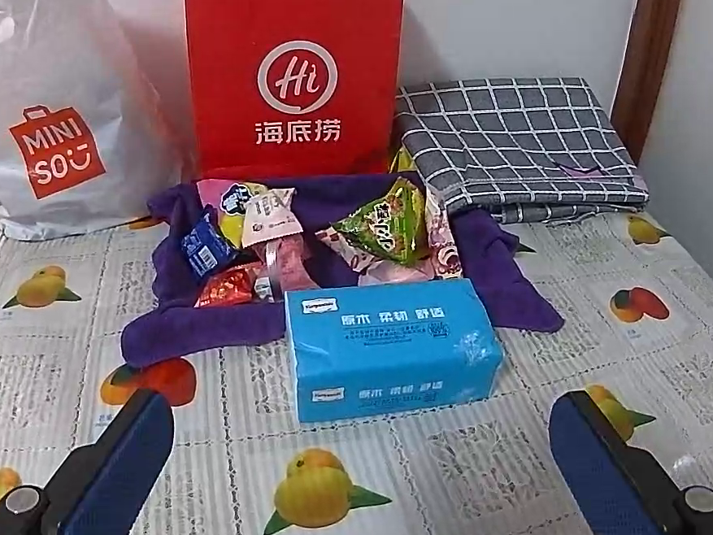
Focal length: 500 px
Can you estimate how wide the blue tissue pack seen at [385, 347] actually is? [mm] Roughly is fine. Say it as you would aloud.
ninety-eight millimetres
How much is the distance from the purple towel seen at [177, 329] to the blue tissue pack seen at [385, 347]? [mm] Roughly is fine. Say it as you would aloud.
one hundred seventy-two millimetres
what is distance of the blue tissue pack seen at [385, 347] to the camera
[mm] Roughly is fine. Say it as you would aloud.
three hundred forty-seven millimetres
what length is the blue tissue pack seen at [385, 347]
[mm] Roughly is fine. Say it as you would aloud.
one hundred fifty millimetres
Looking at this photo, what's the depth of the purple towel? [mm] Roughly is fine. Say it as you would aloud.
three hundred eighty-seven millimetres
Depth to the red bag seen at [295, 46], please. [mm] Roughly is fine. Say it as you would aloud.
four hundred seventy-six millimetres
